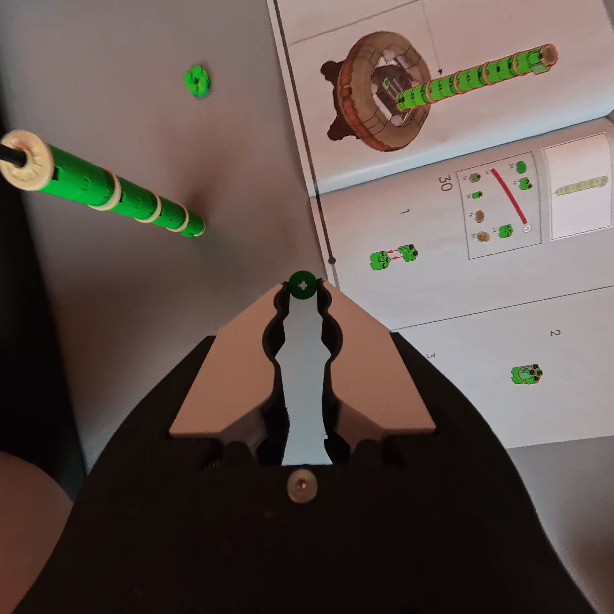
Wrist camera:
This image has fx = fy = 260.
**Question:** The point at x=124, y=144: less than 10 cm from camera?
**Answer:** No.

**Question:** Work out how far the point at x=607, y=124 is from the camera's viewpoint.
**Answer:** Approx. 14.7 cm.

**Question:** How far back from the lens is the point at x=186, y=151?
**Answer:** Approx. 17.8 cm.

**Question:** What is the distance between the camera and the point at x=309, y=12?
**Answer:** Approx. 16.0 cm.

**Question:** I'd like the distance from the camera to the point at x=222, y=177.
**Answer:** Approx. 17.8 cm.

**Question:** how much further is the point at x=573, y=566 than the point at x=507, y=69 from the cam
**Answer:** Approx. 3.2 cm.

